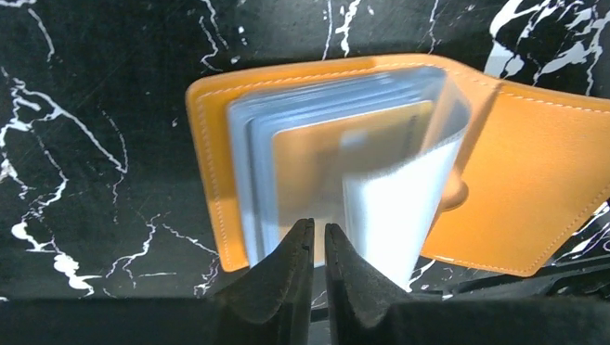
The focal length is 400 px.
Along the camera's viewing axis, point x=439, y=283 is 288 mm out.
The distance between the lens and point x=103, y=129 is 124 mm.
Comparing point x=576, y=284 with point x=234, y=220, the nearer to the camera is point x=234, y=220.
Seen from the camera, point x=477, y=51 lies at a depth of 135 mm.
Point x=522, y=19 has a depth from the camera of 129 mm.
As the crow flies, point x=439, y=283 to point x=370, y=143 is 194 mm.
